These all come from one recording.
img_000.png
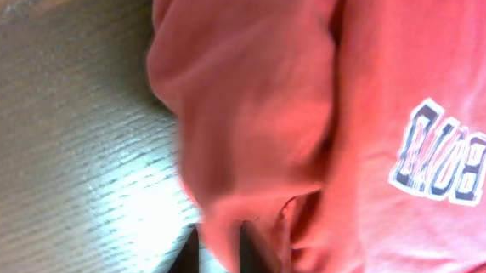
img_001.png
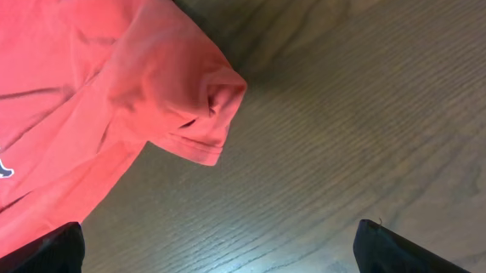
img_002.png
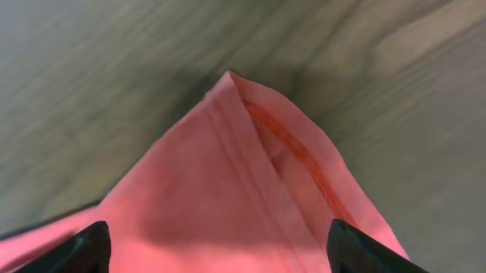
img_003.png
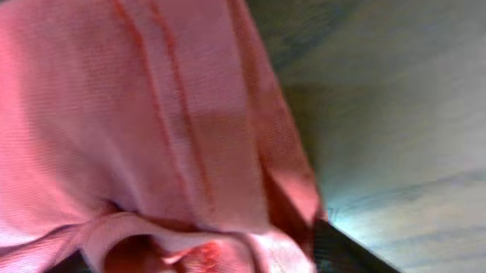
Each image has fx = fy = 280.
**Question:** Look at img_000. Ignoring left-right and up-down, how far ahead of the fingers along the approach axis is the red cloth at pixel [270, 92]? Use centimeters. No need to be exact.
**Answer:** 4

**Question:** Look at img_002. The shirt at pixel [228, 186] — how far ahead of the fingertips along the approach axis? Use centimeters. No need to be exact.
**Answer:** 5

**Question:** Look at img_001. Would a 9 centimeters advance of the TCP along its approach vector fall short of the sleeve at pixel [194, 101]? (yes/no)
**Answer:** yes

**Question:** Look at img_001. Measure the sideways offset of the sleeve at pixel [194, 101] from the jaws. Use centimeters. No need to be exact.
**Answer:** left: 2

